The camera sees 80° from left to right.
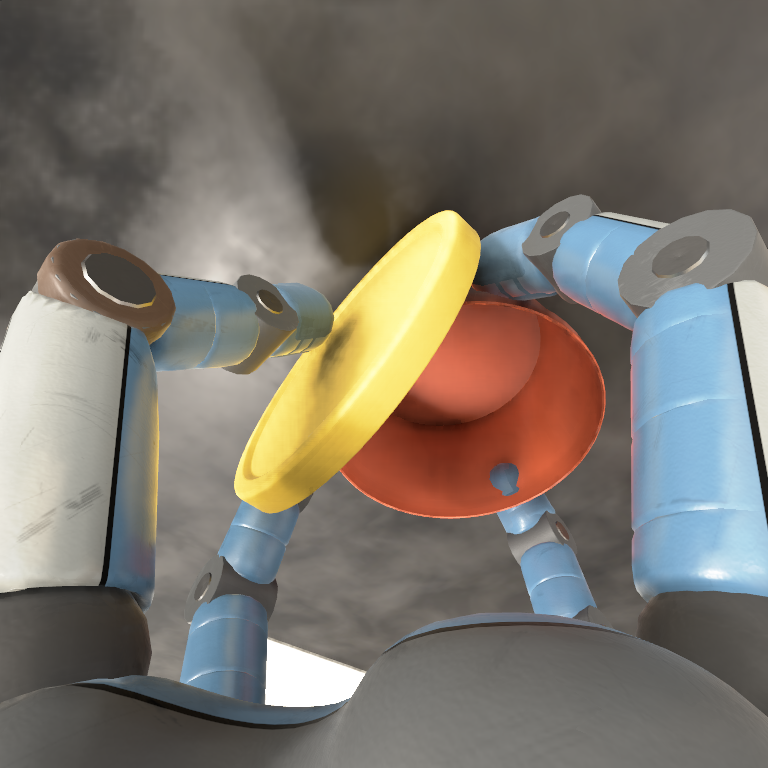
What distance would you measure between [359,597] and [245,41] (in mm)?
313

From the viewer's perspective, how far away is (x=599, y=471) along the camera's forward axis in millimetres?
246

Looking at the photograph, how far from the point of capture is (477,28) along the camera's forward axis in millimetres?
137

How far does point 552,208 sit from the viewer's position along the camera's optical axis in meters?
0.120

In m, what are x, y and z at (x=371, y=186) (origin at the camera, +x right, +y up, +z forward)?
(-0.004, 0.071, 0.163)

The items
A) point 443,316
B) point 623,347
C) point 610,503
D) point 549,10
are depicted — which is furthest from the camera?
point 610,503

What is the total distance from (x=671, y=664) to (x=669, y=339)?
0.166 feet

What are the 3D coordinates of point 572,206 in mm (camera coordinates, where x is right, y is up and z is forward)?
(47, 44, 113)

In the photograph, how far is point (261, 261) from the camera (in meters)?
0.179

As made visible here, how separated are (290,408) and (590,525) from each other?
8.42 inches

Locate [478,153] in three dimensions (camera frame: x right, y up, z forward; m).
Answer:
(0.033, 0.080, 0.157)

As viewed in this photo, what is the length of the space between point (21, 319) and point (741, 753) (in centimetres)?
9.7

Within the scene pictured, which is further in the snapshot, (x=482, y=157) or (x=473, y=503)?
(x=473, y=503)

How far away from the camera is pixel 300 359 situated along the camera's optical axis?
7.24 inches

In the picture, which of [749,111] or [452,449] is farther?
[452,449]

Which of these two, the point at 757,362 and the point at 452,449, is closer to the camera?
the point at 757,362

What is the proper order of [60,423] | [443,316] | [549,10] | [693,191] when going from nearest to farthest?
[60,423]
[443,316]
[549,10]
[693,191]

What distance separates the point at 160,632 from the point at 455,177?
378 mm

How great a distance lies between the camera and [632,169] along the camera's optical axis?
0.524ft

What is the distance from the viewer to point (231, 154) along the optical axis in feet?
0.515

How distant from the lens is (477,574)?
303mm

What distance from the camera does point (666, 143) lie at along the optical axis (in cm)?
15.5

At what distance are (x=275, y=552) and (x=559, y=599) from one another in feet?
0.325
